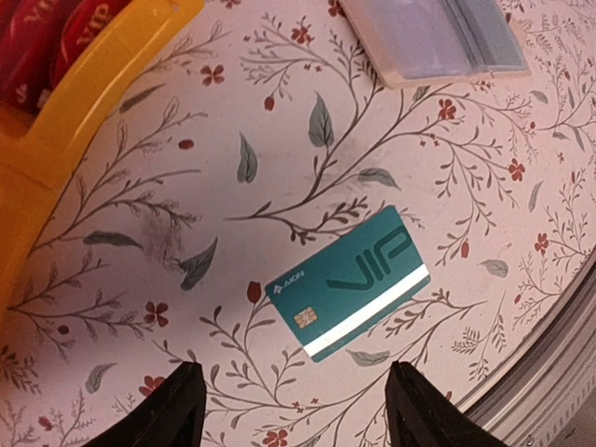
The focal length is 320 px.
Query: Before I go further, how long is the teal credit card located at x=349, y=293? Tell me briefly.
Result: close to 3.4 inches
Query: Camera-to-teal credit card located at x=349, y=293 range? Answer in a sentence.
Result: It's 6.7 inches away.
